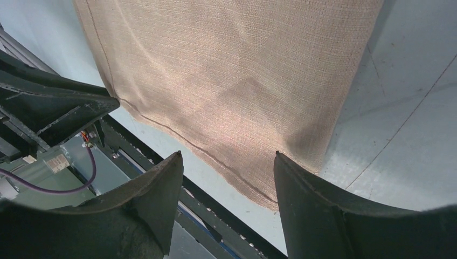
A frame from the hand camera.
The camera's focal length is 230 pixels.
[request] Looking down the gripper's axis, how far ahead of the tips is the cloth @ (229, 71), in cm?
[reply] 4.5
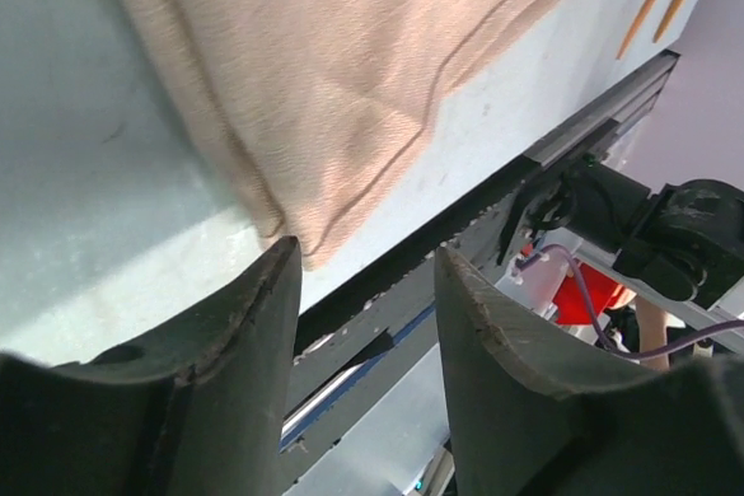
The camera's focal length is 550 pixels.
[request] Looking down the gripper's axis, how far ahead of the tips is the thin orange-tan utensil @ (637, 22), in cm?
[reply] 28.1
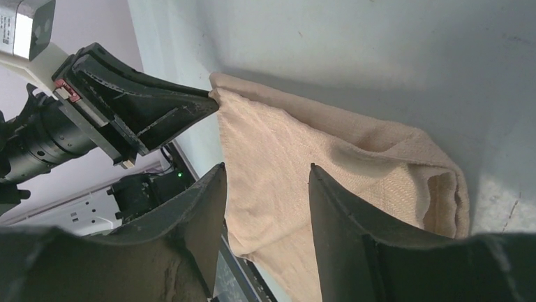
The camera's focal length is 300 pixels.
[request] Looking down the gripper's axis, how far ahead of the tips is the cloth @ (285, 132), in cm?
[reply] 5.1
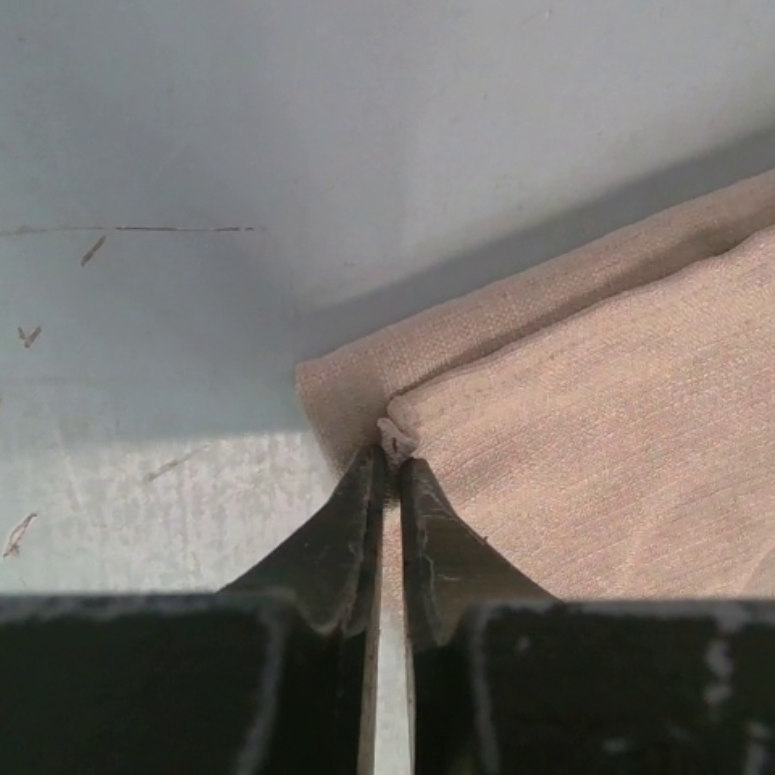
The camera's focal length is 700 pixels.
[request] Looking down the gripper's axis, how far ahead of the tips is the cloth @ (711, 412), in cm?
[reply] 3.2
